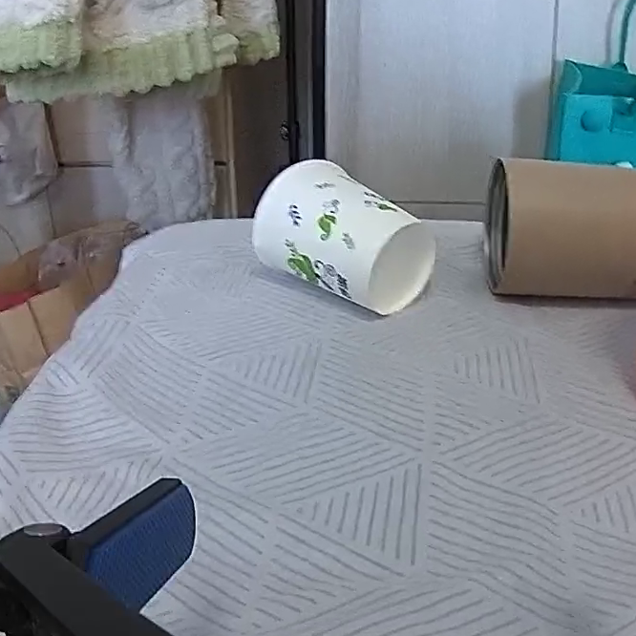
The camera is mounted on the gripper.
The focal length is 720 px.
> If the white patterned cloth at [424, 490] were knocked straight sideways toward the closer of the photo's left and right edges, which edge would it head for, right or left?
right
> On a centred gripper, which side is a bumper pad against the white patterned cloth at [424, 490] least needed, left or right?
left
